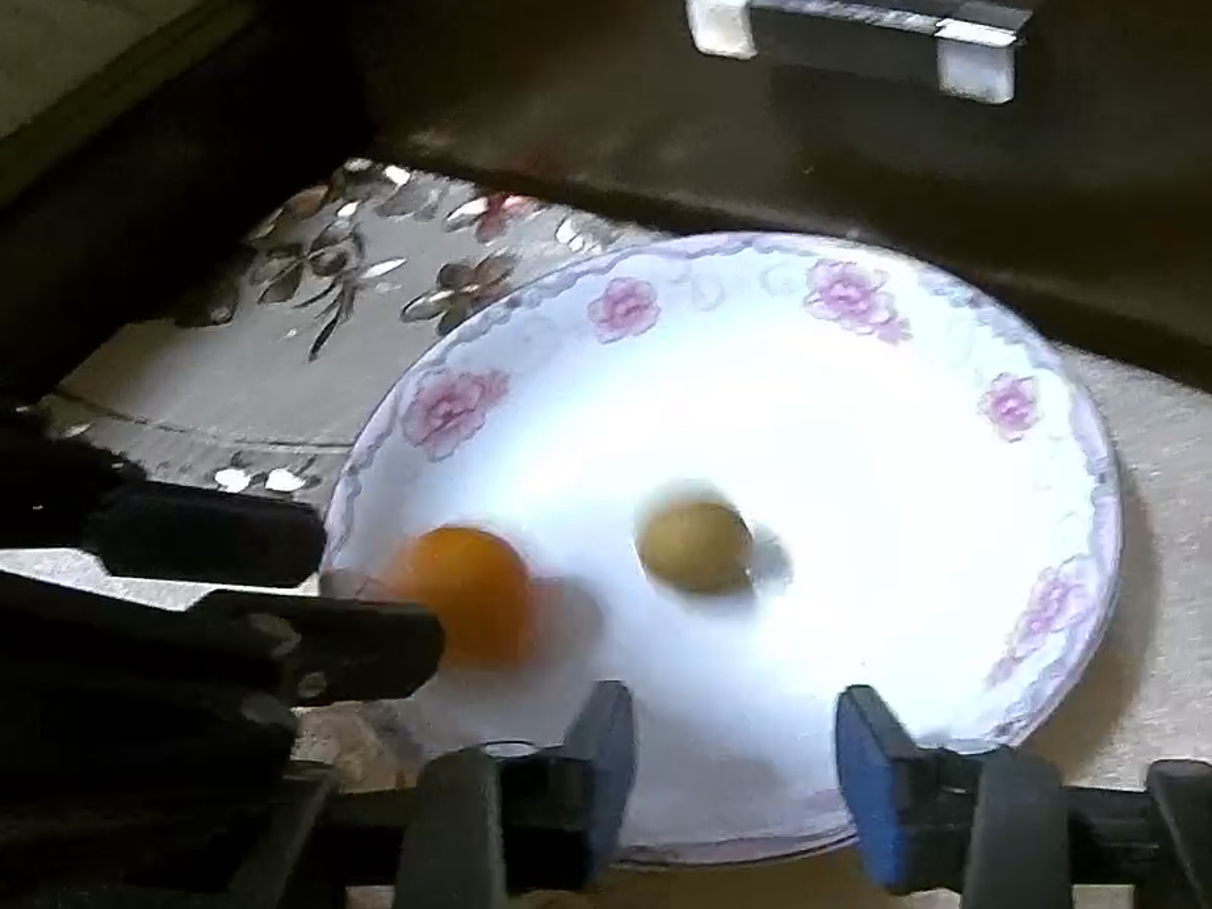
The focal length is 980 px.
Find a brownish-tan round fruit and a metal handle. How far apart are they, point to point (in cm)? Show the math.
Brownish-tan round fruit: at (691, 544), depth ≈ 21.5 cm
Metal handle: at (939, 40), depth ≈ 21.3 cm
Gap across the image ≈ 13.2 cm
Depth gap = 21.5 - 21.3 = 0.2 cm
Distance = sqrt(gap across the image^2 + depth gap^2) = sqrt(13.2^2 + 0.2^2) = 13.2 cm
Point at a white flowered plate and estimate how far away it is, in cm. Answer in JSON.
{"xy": [910, 455], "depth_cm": 24.3}
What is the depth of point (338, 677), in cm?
14.9
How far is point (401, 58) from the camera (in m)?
0.334
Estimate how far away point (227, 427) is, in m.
0.285
